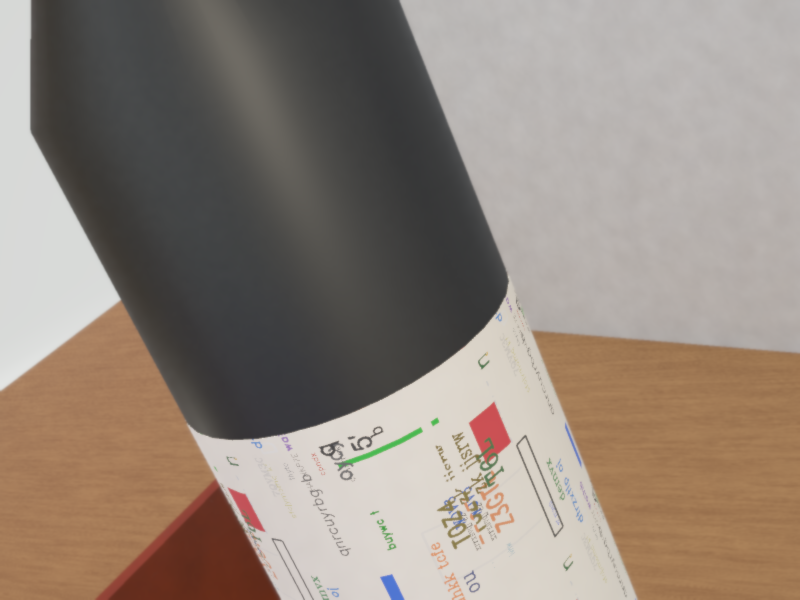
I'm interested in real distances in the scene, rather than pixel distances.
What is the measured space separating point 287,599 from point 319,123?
4.95 inches

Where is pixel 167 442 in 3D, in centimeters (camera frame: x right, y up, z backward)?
(-85.4, -52.4, -425.0)

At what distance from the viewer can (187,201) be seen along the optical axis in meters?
0.23

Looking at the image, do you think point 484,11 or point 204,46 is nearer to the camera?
point 204,46

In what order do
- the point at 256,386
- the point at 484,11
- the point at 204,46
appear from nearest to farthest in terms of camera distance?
the point at 204,46 < the point at 256,386 < the point at 484,11

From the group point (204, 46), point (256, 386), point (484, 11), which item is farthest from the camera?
point (484, 11)

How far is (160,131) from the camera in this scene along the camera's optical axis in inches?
8.90

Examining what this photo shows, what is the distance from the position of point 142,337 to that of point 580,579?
0.12m

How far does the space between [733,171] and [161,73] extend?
2.89 metres

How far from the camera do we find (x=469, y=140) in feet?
11.81

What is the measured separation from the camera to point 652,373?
332.8 cm

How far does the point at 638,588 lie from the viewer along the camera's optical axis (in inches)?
99.66

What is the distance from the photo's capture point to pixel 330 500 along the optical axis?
25.9 cm

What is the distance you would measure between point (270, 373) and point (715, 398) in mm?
2978

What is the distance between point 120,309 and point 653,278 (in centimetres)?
346.3

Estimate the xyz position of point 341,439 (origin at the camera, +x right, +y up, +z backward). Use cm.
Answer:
(-1.3, -3.0, -25.2)

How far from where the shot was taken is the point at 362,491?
25.7 centimetres

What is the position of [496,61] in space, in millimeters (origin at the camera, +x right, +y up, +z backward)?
(278, 688, -3335)

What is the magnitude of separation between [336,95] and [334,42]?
0.01m

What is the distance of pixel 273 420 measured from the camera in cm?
25.2

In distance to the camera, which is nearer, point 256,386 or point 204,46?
point 204,46

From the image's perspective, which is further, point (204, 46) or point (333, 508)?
point (333, 508)

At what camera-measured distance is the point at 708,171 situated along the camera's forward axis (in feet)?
9.87
